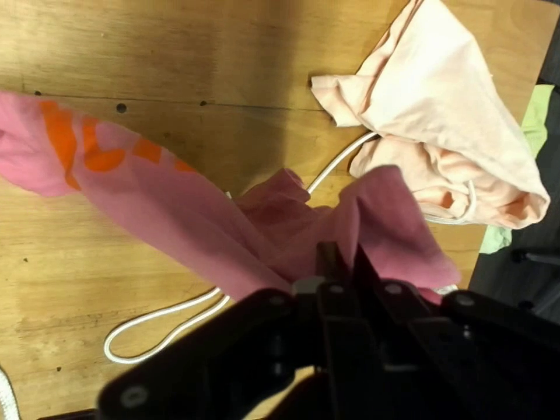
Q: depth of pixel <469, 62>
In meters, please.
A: About 0.484 meters.
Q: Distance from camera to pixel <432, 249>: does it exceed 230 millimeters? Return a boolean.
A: false
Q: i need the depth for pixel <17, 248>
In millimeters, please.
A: Depth: 411 millimeters.
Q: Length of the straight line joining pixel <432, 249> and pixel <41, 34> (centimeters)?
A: approx 35.5 centimeters
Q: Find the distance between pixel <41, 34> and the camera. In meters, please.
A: 0.351 meters.
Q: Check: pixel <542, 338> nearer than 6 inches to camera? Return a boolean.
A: true
